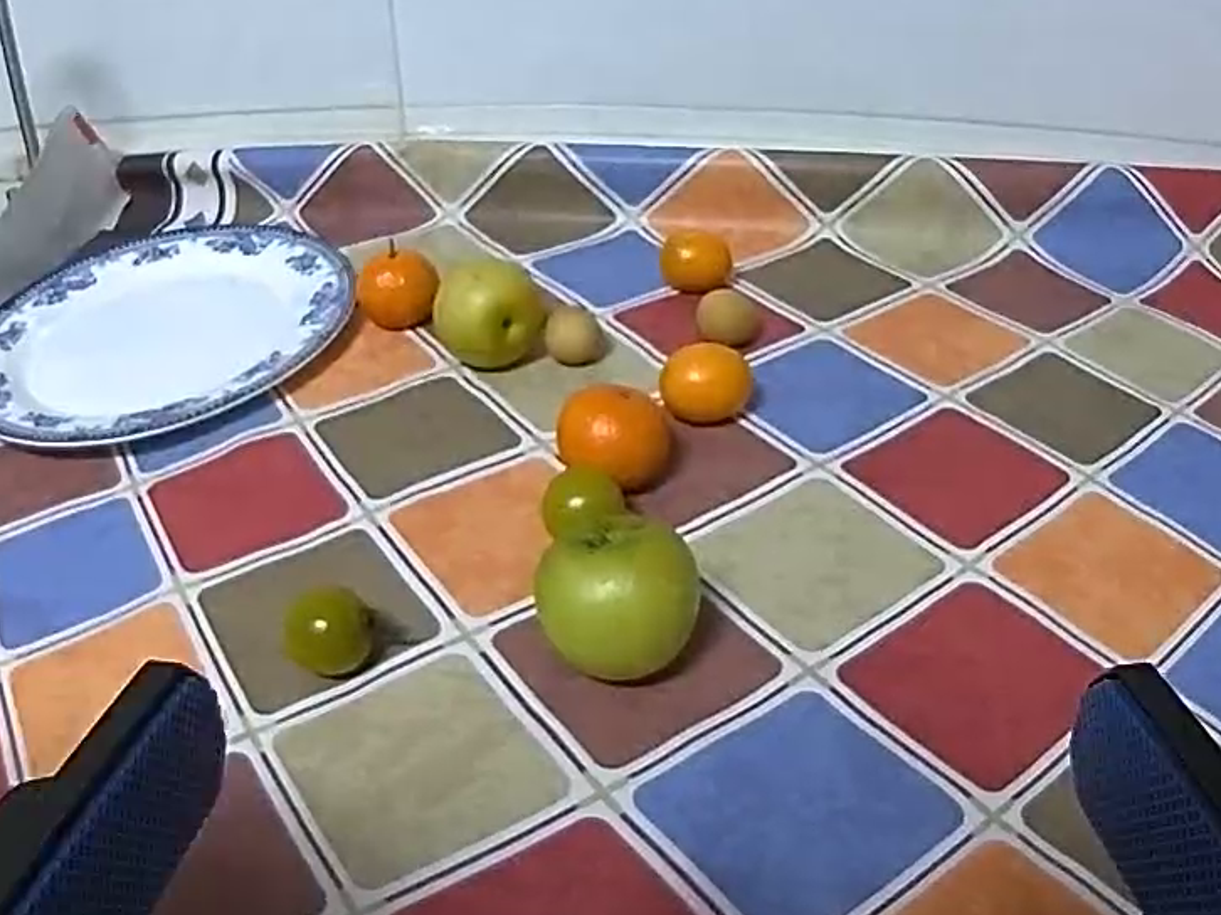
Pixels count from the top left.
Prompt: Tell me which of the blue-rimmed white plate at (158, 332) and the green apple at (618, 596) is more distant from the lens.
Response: blue-rimmed white plate

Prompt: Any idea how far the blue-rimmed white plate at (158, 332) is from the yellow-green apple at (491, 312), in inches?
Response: 7.7

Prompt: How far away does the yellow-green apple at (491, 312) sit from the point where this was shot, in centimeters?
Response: 44.5

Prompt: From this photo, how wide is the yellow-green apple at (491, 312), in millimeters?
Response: 52

